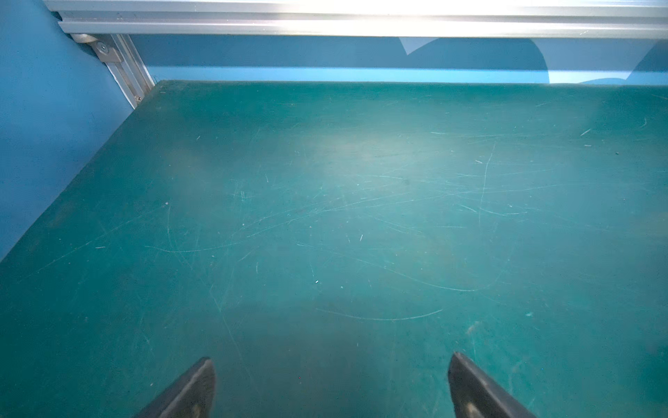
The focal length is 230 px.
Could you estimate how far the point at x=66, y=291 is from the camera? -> 16.1 cm
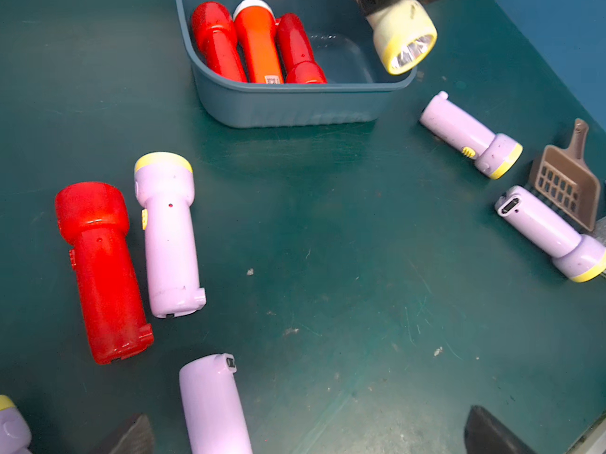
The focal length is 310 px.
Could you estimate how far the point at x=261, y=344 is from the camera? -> 25.1 cm
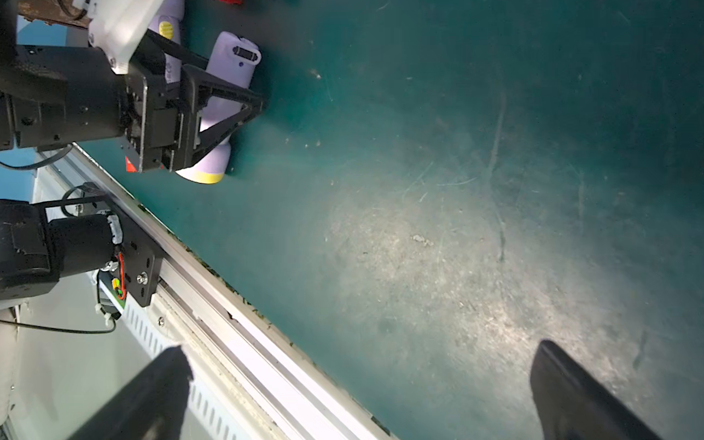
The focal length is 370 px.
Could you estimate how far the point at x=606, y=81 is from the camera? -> 18.1 cm
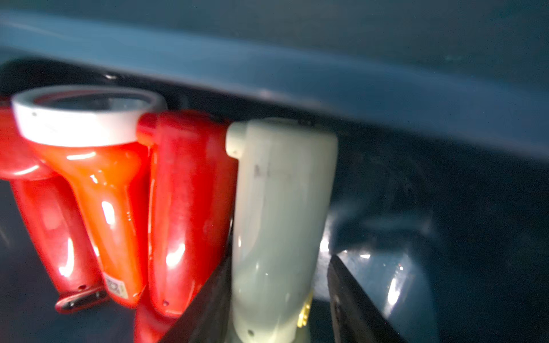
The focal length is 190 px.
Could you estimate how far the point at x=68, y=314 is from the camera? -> 11.5 cm
